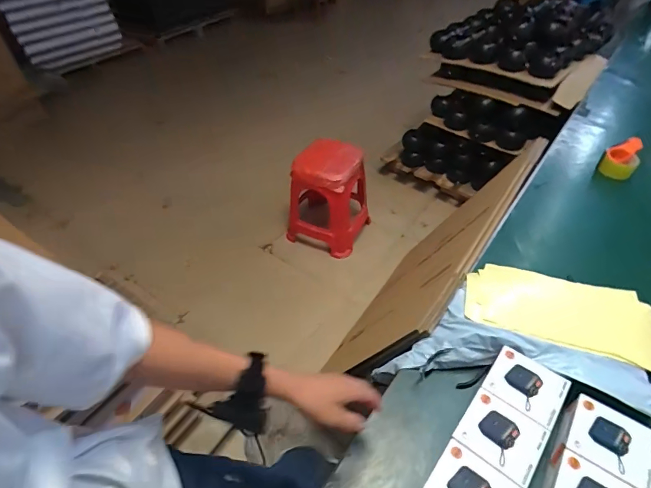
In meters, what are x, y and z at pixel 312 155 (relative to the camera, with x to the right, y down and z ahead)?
(-0.050, -0.349, 1.585)

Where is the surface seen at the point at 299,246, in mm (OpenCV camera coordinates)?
(-119, 13, 1862)

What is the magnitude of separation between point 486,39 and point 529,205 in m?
1.015

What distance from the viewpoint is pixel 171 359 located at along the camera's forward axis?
0.456 m

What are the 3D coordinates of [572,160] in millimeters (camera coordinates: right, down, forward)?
(708, -239, 1112)

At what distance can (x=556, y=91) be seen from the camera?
1.542m

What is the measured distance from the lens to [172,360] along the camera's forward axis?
0.457m

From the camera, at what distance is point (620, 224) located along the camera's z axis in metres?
0.964

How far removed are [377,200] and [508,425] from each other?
1574 millimetres

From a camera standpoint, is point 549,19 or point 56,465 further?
point 549,19

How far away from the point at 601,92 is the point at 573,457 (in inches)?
53.09

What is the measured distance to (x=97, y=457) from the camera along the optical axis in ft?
1.394

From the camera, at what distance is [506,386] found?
0.619m

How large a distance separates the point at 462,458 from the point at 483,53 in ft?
5.237

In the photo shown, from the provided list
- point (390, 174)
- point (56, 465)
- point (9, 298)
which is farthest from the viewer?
point (390, 174)

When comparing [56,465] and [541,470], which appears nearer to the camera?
[56,465]

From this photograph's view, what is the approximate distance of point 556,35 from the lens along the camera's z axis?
4.843 ft

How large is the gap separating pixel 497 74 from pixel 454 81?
0.211 m

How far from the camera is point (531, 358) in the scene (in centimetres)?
65.3

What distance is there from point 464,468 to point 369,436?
15.2 cm

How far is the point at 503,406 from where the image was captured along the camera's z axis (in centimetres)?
59.7

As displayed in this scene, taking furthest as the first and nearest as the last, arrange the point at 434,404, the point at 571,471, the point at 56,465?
the point at 434,404 > the point at 571,471 > the point at 56,465

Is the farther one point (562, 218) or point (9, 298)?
point (562, 218)
